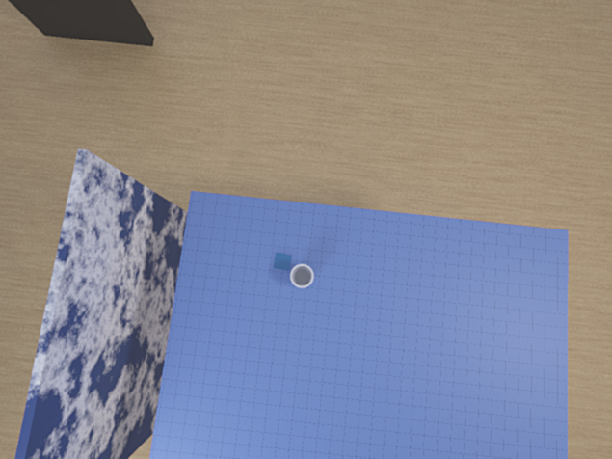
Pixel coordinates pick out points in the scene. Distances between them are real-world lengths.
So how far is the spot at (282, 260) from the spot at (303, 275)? 71 mm
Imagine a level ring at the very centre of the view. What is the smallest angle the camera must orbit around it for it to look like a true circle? 8 deg
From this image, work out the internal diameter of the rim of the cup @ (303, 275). 54 mm
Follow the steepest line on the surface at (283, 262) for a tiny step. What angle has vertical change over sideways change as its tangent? 0 deg
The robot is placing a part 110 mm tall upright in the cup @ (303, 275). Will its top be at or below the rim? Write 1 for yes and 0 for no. 0
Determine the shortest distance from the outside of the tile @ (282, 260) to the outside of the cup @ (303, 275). 13 mm
